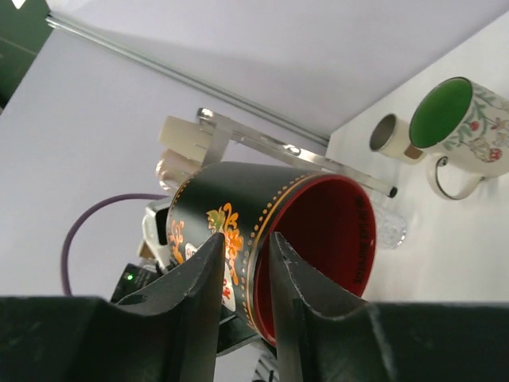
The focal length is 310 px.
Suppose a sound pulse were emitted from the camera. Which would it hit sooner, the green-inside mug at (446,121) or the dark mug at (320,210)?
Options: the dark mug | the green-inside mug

the dark mug

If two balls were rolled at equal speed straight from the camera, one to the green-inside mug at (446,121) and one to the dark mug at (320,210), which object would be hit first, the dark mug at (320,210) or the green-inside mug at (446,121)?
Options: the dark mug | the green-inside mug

the dark mug

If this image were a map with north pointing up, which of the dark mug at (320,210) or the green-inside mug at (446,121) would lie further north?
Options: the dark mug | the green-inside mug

the green-inside mug

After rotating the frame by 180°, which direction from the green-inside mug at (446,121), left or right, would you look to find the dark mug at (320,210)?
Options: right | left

right

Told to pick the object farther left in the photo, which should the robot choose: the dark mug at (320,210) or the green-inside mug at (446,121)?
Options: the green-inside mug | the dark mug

the dark mug

